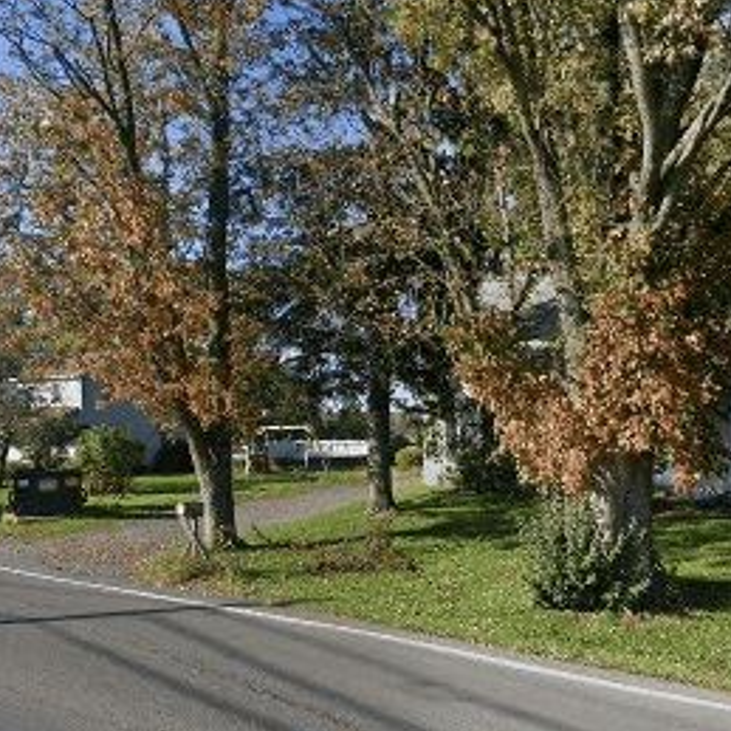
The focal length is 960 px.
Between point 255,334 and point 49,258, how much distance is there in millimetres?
3975

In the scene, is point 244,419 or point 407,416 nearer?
point 244,419

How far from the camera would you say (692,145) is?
11.7 m

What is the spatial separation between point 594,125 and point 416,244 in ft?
20.4

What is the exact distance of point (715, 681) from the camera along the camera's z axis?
345 inches

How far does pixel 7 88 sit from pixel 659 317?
1371 centimetres

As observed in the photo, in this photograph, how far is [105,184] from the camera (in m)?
17.1

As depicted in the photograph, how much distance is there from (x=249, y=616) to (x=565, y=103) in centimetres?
855

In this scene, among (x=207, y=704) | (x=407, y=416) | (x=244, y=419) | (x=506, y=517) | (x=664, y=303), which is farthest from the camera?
(x=407, y=416)

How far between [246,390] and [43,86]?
7.14 m

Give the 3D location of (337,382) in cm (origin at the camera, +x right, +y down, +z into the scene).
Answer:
(-75, 48, 2458)

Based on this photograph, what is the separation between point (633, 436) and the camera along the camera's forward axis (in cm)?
1144

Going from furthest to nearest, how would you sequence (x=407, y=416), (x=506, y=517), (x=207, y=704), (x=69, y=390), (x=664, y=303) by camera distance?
(x=69, y=390), (x=407, y=416), (x=506, y=517), (x=664, y=303), (x=207, y=704)

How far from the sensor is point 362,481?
35139mm

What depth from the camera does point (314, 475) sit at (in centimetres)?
3910

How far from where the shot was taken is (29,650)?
10.2m

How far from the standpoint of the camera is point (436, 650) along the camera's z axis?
10293 millimetres

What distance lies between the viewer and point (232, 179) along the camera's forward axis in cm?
1978

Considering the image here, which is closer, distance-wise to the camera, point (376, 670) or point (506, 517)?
point (376, 670)

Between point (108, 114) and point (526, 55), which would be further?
point (108, 114)

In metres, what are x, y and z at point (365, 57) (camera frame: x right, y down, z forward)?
(-0.03, -6.91, 22.09)

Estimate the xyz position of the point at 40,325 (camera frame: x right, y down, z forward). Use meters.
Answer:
(-5.86, -0.69, 17.14)

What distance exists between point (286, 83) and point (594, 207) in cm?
951
